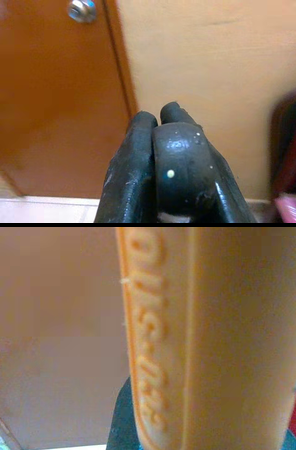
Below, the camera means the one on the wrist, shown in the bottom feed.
[request] The orange grip located at <224, 319> and the spot at pixel <46, 449>: distance, in cm? Reply in plain English.
[reply] 101.7 centimeters or so.
[request] What's the camera depth reading for the orange grip located at <224, 319>, in cm? Reply in plain English.
[reply] 4.8 centimeters.
[request] What distance separates the spot at pixel <167, 354> from the spot at pixel <140, 250>, in cm? Reply in plain English.
[reply] That's roughly 2.3 centimeters.
